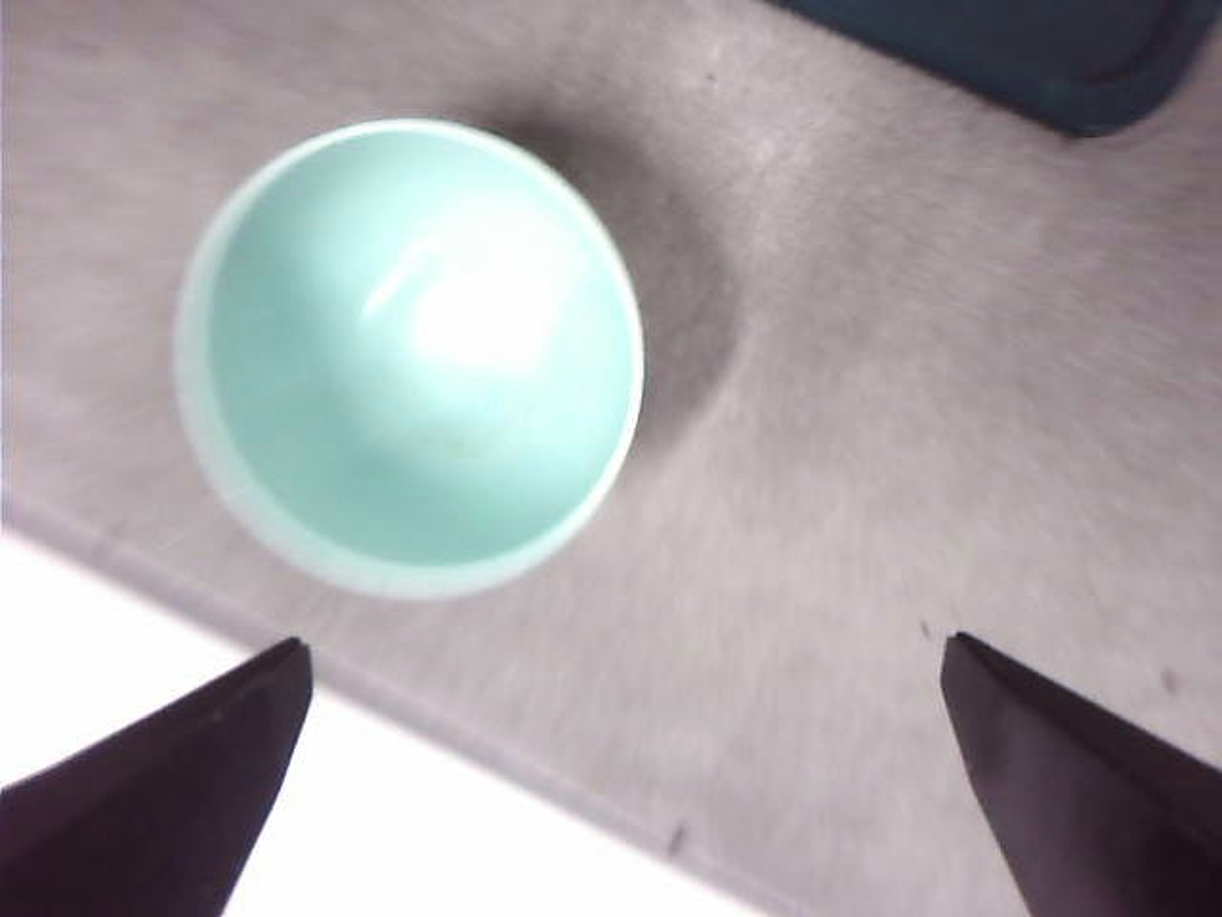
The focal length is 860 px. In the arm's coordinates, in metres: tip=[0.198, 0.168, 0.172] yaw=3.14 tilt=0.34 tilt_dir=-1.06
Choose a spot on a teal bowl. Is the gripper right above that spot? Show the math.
Teal bowl: at (411, 354)
Where the gripper would land: (709, 515)
Error right in the image ≈ -0.095 m
Error up in the image ≈ 0.050 m
Image right, in the arm's axes = (cos(yaw), sin(yaw)) = (cos(3.14), sin(3.14)) = (-1.000, 0.002)
Image up, in the arm's axes = (-sin(yaw), cos(yaw)) = (-0.002, -1.000)
Move = error right * image right + error up * image up = -0.095 * (-1.000, 0.002) + 0.050 * (-0.002, -1.000) = (0.095, -0.050) m
Goal = tip + move = (0.198, 0.168) + (0.095, -0.050) = (0.293, 0.118) m
Length of the move = sqrt(0.095^2 + (-0.050)^2) = 0.107 m
Lined up (within 0.02 m)? 0.107 >= 0.02, so no
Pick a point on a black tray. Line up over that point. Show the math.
Black tray: at (1032, 48)
Where the gripper would land: (709, 515)
Error right in the image ≈ 0.087 m
Error up in the image ≈ 0.135 m
Image right, in the arm's axes = (cos(yaw), sin(yaw)) = (cos(3.14), sin(3.14)) = (-1.000, 0.002)
Image up, in the arm's axes = (-sin(yaw), cos(yaw)) = (-0.002, -1.000)
Move = error right * image right + error up * image up = 0.087 * (-1.000, 0.002) + 0.135 * (-0.002, -1.000) = (-0.087, -0.135) m
Goal = tip + move = (0.198, 0.168) + (-0.087, -0.135) = (0.111, 0.033) m
Length of the move = sqrt((-0.087)^2 + (-0.135)^2) = 0.161 m
Lined up before moving (within 0.02 m)? 0.161 >= 0.02, so no
